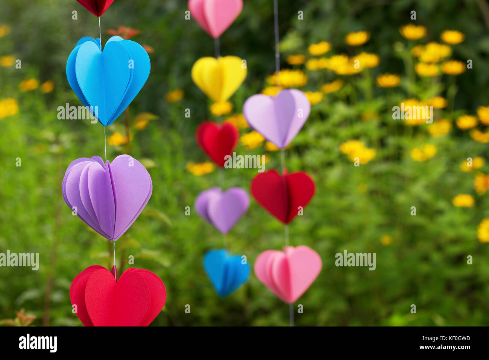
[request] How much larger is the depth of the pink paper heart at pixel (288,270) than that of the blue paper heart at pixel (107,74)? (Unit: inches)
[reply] 7.6
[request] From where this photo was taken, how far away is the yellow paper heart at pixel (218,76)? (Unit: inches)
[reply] 36.0
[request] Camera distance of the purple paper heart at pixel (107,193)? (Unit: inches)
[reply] 22.5
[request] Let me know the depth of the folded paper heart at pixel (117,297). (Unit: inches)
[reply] 23.1
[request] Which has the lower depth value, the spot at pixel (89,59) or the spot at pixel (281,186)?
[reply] spot at pixel (89,59)
